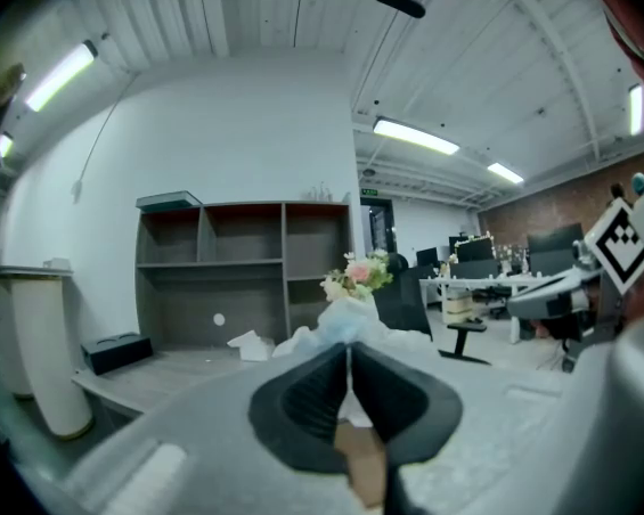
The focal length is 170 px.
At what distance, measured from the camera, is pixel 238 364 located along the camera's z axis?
1.594ft

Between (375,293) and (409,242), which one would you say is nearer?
(375,293)

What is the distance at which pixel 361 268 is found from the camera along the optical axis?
38.4cm

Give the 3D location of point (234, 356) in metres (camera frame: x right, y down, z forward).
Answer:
(-0.322, 0.350, 0.541)

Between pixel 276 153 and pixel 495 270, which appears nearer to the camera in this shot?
pixel 276 153

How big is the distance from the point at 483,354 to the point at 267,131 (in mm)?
2522

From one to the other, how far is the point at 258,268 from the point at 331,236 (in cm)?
33.1

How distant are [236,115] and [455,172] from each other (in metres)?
3.60

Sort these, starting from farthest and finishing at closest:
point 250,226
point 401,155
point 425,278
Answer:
1. point 425,278
2. point 401,155
3. point 250,226

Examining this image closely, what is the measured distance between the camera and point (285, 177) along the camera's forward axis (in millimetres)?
738

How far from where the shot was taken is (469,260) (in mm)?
1847

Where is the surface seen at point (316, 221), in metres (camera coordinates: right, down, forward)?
(-0.026, -0.156, 0.734)

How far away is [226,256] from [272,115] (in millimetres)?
771

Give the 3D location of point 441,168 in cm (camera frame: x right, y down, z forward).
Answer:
(212.5, -164.8, 245.4)

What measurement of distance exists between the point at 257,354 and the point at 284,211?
1.648ft

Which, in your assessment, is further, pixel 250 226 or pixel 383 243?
pixel 383 243

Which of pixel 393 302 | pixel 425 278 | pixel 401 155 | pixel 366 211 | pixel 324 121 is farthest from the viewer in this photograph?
pixel 366 211

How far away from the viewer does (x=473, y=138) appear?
1.63 metres

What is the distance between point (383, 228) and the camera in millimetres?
3693

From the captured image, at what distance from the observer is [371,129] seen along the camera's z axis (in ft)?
5.43

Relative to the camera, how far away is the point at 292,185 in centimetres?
73.9

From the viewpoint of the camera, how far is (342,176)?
0.78 m

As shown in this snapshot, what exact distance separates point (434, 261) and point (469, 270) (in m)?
0.80
